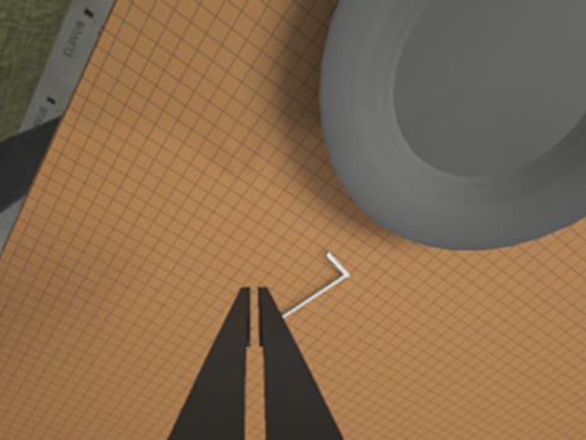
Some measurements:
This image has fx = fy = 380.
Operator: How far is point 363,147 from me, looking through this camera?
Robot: 21.7 centimeters
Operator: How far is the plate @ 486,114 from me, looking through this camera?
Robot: 22.4 centimeters
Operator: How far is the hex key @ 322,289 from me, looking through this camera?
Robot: 27.2 centimeters
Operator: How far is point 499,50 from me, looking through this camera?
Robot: 20.9 centimeters
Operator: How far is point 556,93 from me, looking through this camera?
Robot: 22.3 centimeters
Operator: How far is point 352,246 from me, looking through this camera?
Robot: 26.1 centimeters
